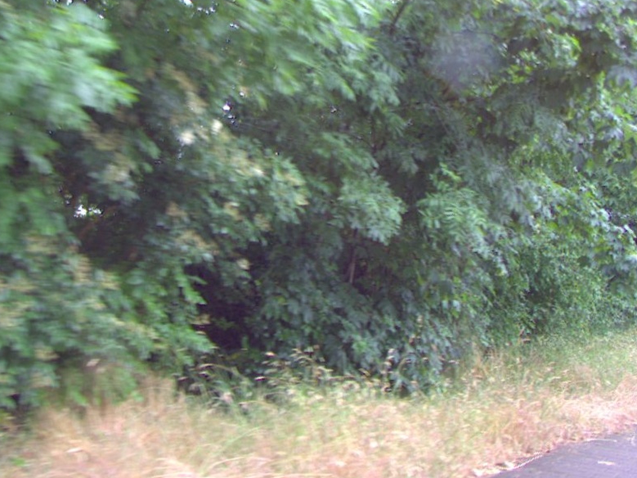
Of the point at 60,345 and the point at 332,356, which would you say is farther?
the point at 332,356

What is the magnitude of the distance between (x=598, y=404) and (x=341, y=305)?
3068mm

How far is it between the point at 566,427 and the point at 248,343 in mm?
2900

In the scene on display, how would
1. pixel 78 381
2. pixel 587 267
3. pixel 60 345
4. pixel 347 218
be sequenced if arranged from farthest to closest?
pixel 587 267 → pixel 347 218 → pixel 78 381 → pixel 60 345

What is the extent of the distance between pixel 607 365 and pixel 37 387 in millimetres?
7864

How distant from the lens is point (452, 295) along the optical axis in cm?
845

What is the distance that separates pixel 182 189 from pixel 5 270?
6.10ft

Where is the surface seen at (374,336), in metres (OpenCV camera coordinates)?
(0.49, 0.87, 7.80)

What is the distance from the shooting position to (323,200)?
270 inches

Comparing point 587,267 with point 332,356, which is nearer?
point 332,356

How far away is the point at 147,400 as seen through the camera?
20.3ft

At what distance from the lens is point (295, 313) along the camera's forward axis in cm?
791

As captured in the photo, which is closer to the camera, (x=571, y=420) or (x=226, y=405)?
(x=226, y=405)

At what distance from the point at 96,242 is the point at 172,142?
1730 millimetres

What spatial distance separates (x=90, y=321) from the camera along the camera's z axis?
4718mm

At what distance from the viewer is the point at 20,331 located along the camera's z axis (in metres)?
4.34

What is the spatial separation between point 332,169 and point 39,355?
2993 millimetres

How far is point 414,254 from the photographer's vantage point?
8623 millimetres

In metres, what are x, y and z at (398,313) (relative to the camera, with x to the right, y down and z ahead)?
(0.77, 0.73, 8.65)

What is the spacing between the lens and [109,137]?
180 inches

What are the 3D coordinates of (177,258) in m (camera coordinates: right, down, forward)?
(-0.95, 0.12, 5.49)

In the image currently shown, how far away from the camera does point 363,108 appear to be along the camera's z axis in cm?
693

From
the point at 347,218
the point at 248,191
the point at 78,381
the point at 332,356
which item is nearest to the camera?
the point at 78,381
